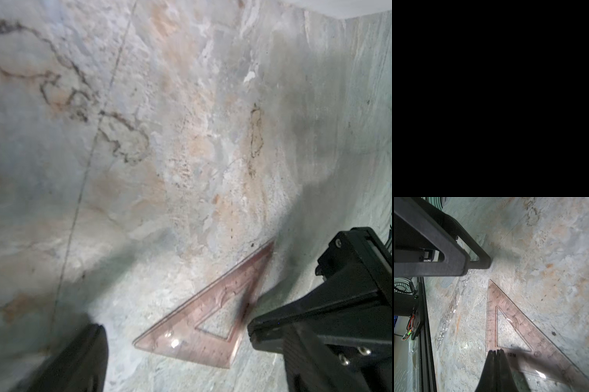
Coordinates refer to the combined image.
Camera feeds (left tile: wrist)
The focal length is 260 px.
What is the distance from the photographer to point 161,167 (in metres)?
0.109

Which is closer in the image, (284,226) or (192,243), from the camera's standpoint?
(192,243)

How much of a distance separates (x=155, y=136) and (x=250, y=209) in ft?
0.272

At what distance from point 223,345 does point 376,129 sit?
0.359 metres

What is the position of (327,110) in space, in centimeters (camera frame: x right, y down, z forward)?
(11.5, -7.1, 22.8)

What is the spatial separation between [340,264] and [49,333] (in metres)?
0.194

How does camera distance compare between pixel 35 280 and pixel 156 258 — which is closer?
pixel 35 280

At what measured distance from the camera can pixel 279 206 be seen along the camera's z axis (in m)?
0.189

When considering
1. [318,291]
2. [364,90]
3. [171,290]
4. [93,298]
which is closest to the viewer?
[93,298]

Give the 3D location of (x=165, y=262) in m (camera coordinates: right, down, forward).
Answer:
(-0.013, 0.028, 0.119)

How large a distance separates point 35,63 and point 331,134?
0.244 m

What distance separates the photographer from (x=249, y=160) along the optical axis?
0.507ft

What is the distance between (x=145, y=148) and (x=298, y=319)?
139 millimetres

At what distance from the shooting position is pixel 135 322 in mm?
111

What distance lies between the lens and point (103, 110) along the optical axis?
8.8cm

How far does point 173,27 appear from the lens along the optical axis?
4.05 inches

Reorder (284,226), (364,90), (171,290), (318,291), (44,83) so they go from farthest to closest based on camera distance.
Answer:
1. (364,90)
2. (284,226)
3. (318,291)
4. (171,290)
5. (44,83)

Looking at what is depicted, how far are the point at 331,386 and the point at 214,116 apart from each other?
0.104 metres

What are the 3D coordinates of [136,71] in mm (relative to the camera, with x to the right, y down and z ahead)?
(-22, -43, 94)

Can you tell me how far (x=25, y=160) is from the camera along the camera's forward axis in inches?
2.92

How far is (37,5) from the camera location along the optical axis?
70 mm

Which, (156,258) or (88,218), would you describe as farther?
(156,258)

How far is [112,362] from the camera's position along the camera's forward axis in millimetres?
106
